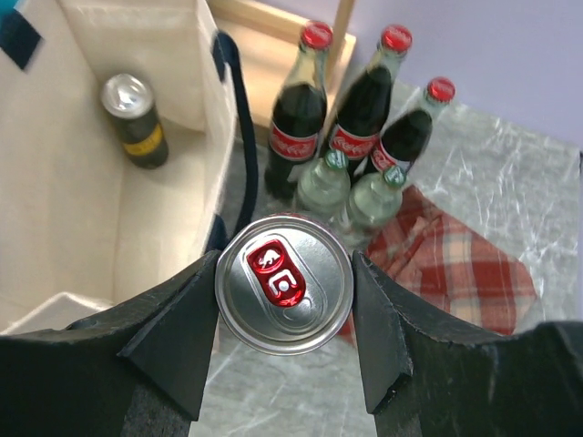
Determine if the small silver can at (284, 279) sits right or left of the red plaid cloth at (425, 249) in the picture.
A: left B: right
A
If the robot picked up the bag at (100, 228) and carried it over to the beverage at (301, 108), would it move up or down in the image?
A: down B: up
B
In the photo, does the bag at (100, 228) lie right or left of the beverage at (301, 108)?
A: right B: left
B
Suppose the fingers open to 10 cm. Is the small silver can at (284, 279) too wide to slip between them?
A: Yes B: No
B
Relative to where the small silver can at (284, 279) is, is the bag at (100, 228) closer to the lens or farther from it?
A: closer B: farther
B
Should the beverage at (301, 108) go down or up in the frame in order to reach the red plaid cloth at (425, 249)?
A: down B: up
A
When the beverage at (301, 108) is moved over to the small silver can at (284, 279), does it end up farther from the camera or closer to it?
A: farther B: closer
B
